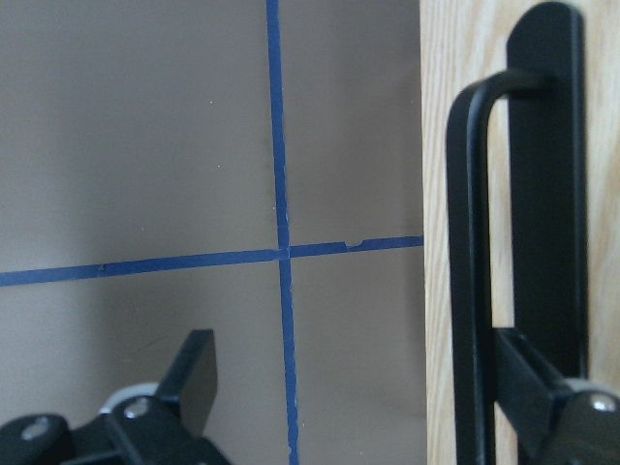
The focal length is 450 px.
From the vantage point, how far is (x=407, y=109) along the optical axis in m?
0.393

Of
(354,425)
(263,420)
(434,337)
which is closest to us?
(434,337)

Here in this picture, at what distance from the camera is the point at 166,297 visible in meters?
0.354

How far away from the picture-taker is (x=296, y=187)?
14.71 inches

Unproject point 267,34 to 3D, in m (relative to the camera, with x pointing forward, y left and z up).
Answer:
(0.355, 0.039, 0.154)

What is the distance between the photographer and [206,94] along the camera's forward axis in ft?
1.137

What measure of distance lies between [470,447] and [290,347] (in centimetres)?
25.5

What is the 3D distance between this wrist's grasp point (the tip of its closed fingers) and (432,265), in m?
0.095

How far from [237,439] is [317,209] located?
205mm

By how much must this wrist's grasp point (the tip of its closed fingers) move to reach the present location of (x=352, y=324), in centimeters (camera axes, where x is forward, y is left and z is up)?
(24.1, -1.9, -4.3)

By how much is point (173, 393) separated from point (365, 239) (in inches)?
11.76

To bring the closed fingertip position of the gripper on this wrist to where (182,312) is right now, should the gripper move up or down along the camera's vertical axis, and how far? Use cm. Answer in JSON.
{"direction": "down", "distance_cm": 2.6}

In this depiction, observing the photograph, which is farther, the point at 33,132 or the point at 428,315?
the point at 33,132

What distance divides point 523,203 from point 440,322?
89 millimetres

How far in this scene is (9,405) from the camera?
1.086 ft

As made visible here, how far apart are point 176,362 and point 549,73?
0.150 metres

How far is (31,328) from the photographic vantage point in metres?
0.330

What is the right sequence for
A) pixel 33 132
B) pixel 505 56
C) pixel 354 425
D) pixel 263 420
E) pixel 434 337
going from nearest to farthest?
pixel 505 56 → pixel 434 337 → pixel 33 132 → pixel 263 420 → pixel 354 425

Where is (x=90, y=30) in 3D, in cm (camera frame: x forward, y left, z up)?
(32.0, 16.1, 14.2)

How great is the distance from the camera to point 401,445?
42.8 cm

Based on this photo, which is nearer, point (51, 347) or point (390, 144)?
point (51, 347)

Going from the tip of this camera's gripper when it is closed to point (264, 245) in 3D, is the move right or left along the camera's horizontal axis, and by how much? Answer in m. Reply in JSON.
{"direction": "left", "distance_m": 0.055}

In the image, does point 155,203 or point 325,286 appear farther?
point 325,286

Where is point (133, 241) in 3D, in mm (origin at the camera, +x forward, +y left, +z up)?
(343, 140, -8)

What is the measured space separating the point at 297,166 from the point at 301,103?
0.166 feet

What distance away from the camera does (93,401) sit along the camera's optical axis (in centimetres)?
34.7

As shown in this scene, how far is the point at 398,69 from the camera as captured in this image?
0.387m
